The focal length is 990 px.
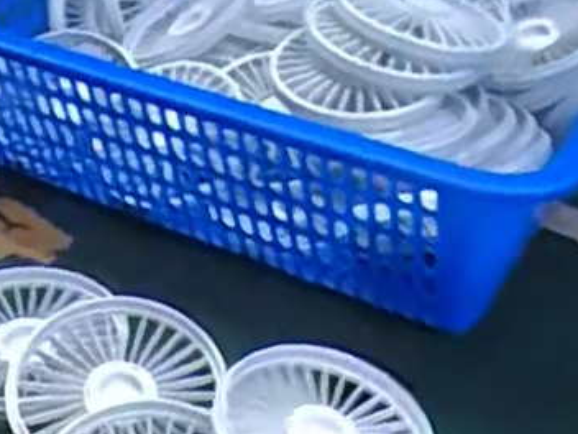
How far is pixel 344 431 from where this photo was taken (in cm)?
41.0

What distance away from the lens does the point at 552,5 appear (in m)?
0.564

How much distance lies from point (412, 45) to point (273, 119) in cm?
10.0

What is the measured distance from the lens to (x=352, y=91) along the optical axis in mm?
484

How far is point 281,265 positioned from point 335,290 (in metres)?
0.030

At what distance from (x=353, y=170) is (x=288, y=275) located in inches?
4.04

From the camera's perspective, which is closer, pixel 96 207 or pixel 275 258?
pixel 275 258

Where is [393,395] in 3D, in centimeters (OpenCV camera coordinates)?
(4.5, 7.6, 42.9)

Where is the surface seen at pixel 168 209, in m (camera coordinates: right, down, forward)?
(-0.063, -0.004, 0.522)

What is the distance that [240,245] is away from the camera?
50.4 centimetres

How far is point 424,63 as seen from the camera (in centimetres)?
47.4

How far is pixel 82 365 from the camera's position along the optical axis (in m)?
0.424

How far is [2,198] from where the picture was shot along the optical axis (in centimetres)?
54.9

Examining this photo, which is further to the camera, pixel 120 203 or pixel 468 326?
pixel 120 203

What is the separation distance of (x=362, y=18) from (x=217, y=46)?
0.123 m

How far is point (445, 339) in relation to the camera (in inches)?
18.22

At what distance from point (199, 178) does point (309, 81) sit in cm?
7.4

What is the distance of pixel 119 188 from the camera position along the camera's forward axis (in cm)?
52.9

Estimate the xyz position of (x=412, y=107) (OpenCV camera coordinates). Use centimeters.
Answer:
(6.0, -5.3, 47.6)

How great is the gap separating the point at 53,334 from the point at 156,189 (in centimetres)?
11.0

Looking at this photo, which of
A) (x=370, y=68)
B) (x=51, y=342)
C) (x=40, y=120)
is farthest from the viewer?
(x=40, y=120)

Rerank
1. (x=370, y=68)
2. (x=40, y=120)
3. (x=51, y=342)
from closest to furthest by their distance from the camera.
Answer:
(x=51, y=342), (x=370, y=68), (x=40, y=120)
